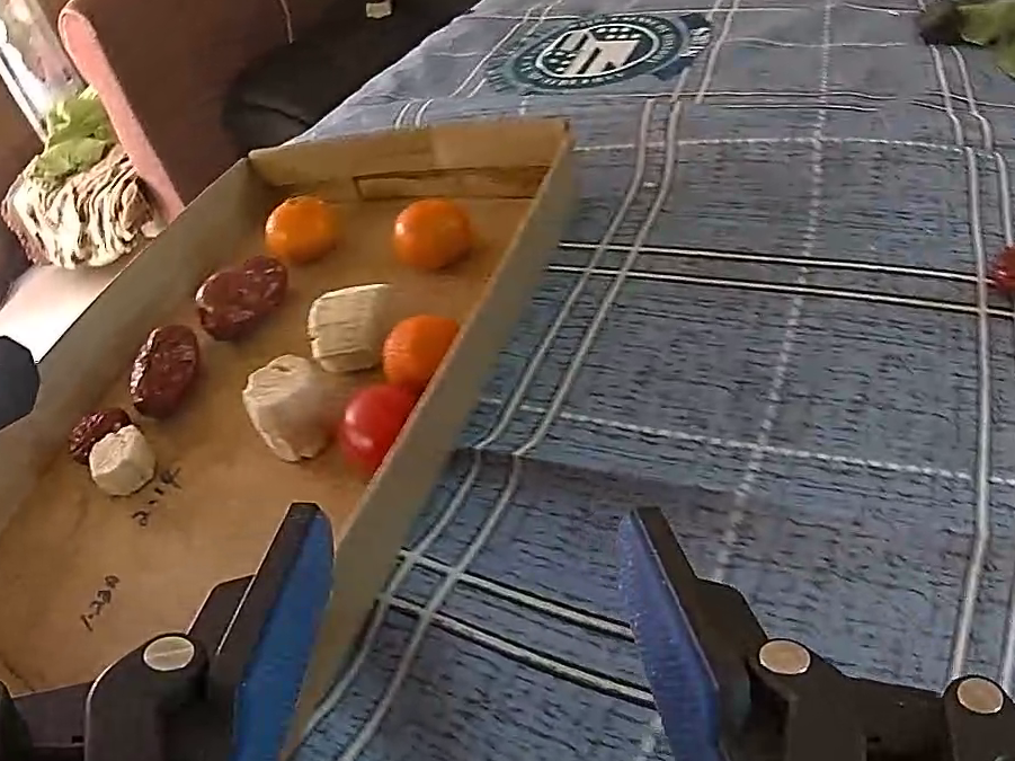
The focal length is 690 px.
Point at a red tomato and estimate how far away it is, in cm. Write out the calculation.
Pixel: (377, 409)
Edge pixels: (350, 459), (391, 385)
Size in the image = sqrt((391 - 350)^2 + (459 - 385)^2) = 85 px
Actual size: about 2.7 cm
Distance from the camera = focal length * actual size / size in the image = 690 * 2.7 / 85 = 21.9 cm
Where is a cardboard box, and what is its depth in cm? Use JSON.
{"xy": [39, 577], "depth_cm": 22.7}
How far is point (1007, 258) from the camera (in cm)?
19.2
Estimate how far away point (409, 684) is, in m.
0.172
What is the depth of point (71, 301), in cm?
223.1
